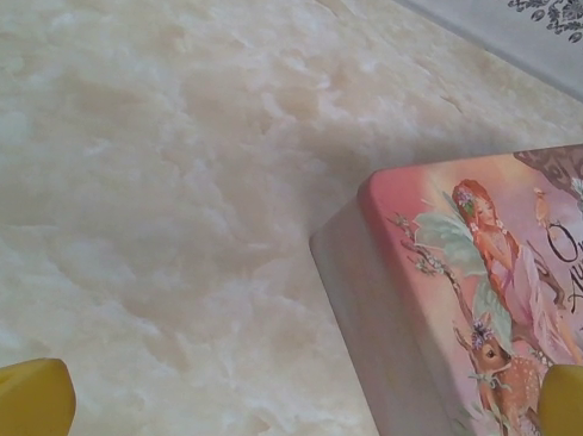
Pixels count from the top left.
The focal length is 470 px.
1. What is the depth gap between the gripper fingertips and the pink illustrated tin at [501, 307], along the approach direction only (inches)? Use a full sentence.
Along where the gripper points, the separation between its tips and the pink illustrated tin at [501, 307] is 5.5 inches.
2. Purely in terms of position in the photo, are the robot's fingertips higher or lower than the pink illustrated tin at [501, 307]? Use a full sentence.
The robot's fingertips are lower in the photo.
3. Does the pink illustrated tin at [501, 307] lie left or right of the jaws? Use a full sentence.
From the hand's current position, the pink illustrated tin at [501, 307] is to the right.
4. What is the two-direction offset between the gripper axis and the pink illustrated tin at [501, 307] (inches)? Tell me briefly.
Move 4.2 inches right and 3.3 inches down.
